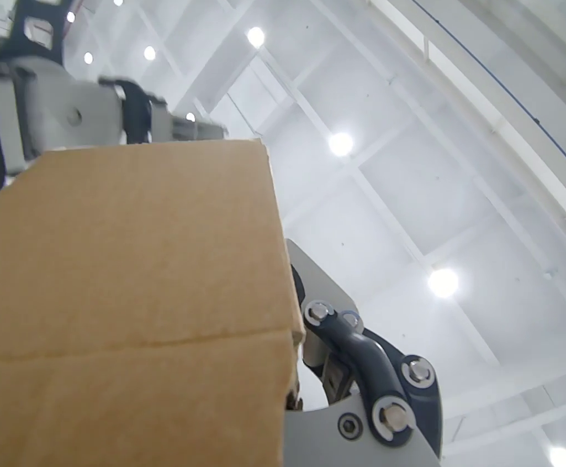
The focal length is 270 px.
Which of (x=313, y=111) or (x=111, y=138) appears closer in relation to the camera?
(x=111, y=138)

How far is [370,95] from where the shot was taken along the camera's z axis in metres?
5.088

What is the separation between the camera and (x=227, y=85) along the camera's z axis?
247.12 inches

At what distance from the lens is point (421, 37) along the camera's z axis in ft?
14.002

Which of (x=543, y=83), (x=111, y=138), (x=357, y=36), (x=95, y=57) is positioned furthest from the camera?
(x=95, y=57)

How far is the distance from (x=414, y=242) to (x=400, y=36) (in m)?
3.773

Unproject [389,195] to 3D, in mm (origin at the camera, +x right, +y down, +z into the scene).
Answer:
(2123, -762, 5228)

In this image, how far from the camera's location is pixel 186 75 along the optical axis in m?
6.165

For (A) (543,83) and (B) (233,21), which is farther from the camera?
(B) (233,21)

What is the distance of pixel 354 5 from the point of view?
474.2 cm

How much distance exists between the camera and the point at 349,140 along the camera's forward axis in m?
5.454

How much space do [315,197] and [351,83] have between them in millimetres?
2391

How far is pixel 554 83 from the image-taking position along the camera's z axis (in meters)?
3.461

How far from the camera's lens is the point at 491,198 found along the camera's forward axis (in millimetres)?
4363

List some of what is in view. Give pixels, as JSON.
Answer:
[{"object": "carton wall", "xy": [113, 329]}]

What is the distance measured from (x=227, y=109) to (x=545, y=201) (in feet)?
21.703

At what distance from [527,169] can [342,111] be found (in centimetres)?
343.5

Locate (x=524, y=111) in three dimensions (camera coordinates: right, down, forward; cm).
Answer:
(351.8, -179.4, 357.0)
